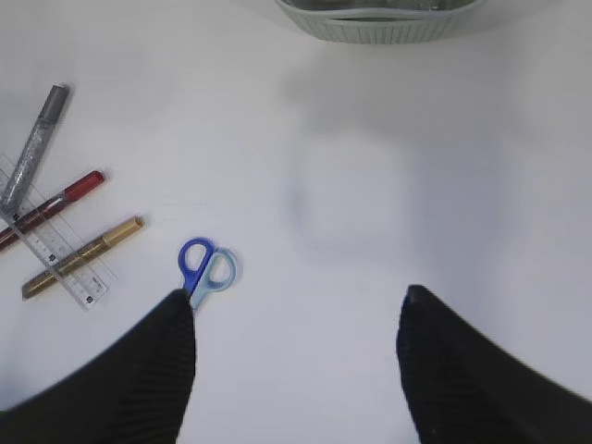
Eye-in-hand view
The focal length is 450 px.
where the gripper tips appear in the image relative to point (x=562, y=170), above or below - below
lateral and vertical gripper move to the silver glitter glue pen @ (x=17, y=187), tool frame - 24 cm to the left / 8 cm down
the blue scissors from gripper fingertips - 28 cm
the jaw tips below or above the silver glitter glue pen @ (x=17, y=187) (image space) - below
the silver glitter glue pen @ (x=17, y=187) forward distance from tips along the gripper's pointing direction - 29 cm
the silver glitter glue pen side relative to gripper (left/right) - left
